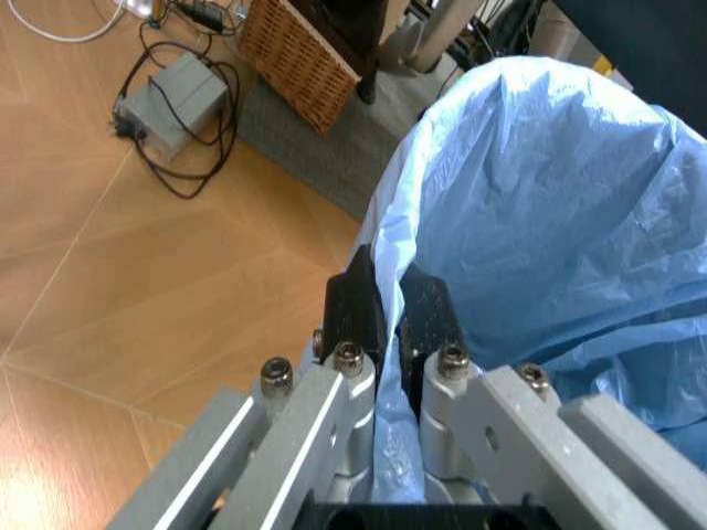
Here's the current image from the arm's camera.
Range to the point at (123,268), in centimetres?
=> ~72.2cm
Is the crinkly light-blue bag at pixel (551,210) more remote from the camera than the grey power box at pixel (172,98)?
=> no
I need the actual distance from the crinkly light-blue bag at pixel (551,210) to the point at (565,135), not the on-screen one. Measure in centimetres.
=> ~3.0cm
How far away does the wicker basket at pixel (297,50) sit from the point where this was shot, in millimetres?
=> ~893mm
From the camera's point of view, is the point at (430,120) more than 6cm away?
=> yes
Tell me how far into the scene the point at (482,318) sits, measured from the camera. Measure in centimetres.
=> ~21.9cm
